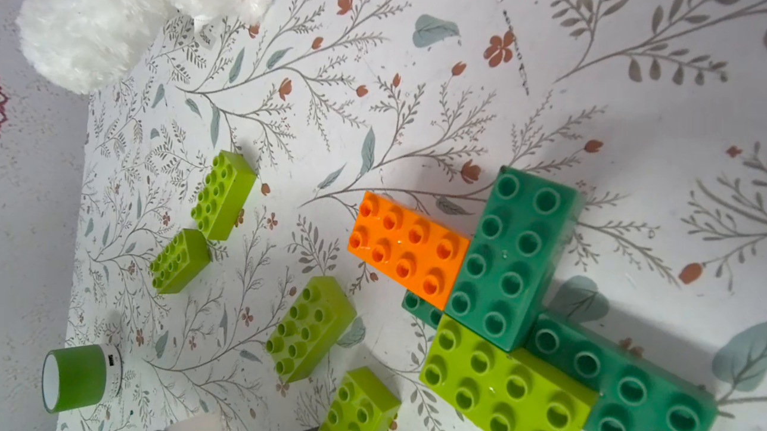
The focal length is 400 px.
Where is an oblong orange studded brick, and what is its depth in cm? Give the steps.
Position in the image: (399, 241)
Endpoints: (391, 278), (422, 215)
Apparent size = √((422 - 391)² + (278 - 215)²) = 70 px
True size ≈ 3.2 cm
Depth = focal length · true size / apparent size = 400 · 3.2 / 70 = 18.3 cm
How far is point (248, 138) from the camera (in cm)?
33.8
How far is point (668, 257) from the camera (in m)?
0.160
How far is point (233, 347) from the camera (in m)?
0.333
